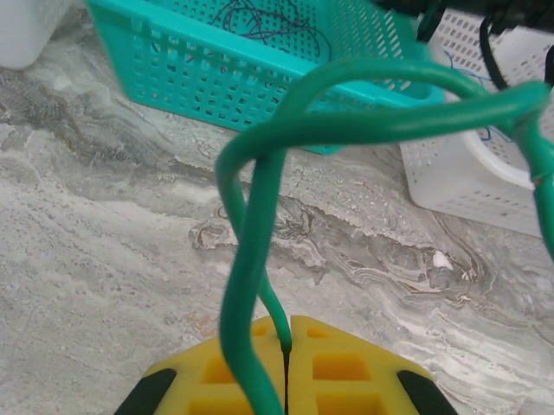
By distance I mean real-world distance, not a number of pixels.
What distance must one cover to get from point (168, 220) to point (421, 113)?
21.8cm

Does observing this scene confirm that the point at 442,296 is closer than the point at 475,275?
Yes

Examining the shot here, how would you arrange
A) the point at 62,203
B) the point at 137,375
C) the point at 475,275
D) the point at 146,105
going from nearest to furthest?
the point at 137,375
the point at 62,203
the point at 146,105
the point at 475,275

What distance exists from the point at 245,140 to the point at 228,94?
215mm

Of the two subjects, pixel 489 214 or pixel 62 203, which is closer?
pixel 62 203

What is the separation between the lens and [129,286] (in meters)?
0.205

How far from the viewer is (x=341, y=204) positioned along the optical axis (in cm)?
30.1

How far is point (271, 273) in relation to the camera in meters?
0.243

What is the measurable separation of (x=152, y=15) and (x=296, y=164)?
6.47 inches

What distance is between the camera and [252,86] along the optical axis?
0.232 meters

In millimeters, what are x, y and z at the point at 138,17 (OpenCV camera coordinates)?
(-75, -99, 175)

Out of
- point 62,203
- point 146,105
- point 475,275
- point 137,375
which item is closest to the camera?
point 137,375

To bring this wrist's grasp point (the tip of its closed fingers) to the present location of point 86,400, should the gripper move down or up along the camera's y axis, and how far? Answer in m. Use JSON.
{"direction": "down", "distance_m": 0.063}

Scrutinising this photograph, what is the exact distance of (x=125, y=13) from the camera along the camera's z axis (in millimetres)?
173

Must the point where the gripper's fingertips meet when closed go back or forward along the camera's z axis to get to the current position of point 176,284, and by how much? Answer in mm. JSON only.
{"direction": "forward", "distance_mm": 123}

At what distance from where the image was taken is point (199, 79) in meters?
0.231

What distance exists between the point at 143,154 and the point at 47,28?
0.373 ft

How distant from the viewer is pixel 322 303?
0.246 m

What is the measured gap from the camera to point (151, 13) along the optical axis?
0.575ft

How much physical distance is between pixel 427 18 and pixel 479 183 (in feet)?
0.423

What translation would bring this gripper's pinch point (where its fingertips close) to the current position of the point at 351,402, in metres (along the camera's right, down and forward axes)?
(0.011, -0.001, -0.034)

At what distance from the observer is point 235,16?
38.0 cm

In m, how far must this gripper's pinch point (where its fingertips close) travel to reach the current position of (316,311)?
0.155

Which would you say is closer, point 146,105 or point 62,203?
point 62,203

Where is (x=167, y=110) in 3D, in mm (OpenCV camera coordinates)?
(-94, -81, 278)

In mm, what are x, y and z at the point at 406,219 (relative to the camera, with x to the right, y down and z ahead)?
(119, 11, 321)

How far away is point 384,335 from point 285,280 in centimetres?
8.6
